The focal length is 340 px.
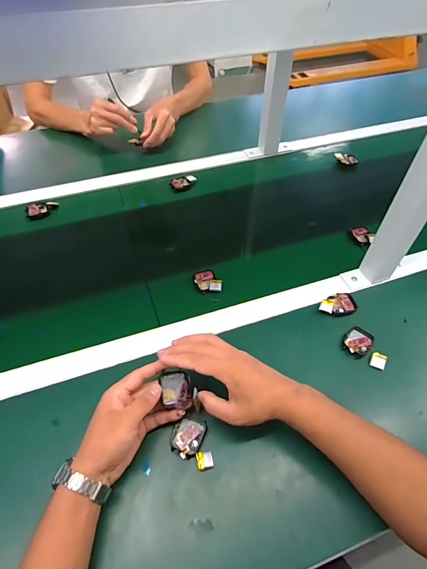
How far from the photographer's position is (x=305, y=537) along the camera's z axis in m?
0.37

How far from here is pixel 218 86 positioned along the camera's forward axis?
8.226ft

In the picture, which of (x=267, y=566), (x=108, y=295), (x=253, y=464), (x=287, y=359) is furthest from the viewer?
(x=108, y=295)

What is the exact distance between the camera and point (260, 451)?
16.83 inches

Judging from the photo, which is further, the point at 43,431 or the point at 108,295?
the point at 108,295

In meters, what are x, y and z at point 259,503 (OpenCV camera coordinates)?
(0.053, 0.251, 0.389)

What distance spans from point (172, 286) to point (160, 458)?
26.7cm

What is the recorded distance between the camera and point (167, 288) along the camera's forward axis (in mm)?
581

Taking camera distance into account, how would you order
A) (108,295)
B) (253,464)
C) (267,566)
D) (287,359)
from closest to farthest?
(267,566) < (253,464) < (287,359) < (108,295)

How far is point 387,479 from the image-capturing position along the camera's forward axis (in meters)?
0.34

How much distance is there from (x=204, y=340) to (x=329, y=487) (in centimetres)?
22.5

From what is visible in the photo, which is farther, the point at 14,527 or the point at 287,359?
the point at 287,359

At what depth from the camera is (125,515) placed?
38.3cm

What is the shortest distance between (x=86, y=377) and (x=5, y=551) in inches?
7.87

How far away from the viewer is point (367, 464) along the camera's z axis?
35.4 cm

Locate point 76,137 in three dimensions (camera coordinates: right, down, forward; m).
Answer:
(-0.363, -0.390, 0.902)

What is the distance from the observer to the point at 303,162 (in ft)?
2.73

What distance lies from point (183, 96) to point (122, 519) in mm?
927

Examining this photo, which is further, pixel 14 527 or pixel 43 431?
pixel 43 431

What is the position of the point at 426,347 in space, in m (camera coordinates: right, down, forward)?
(0.311, 0.092, 0.497)

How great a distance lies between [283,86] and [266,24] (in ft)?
1.59

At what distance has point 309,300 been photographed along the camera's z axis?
1.822ft

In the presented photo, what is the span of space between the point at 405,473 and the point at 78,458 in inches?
13.18
